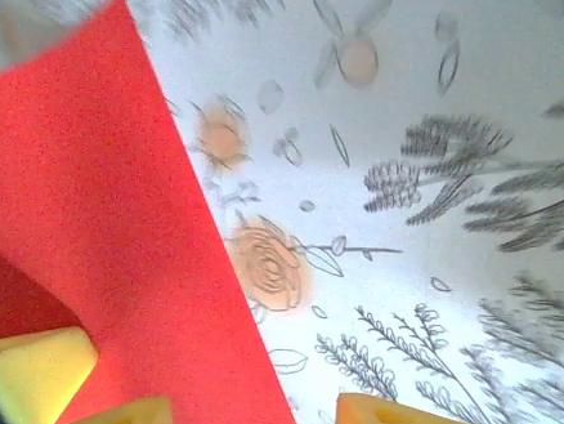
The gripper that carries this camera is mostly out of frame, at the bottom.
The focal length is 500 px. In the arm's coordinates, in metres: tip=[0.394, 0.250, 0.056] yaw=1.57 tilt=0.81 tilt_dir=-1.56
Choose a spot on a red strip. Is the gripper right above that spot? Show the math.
Red strip: pixel (77, 227)
Where the gripper would land: (381, 320)
Offset right in the picture ≈ -0.106 m
Offset up in the picture ≈ -0.003 m
Picture right, in the arm's axes = (cos(yaw), sin(yaw)) = (cos(1.57), sin(1.57)) = (0.001, 1.000)
Picture up, in the arm's axes = (-sin(yaw), cos(yaw)) = (-1.000, 0.001)
Move = offset right × picture right + offset up × picture up = -0.106 × (0.001, 1.000) + (-0.003) × (-1.000, 0.001) = (0.003, -0.106) m
Target = tip + move = (0.394, 0.250) + (0.003, -0.106) = (0.397, 0.144) m
Length of the move = √(0.003² + (-0.106)²) = 0.106 m
Lined up (within 0.02 m)? 0.106 ≥ 0.02, so no
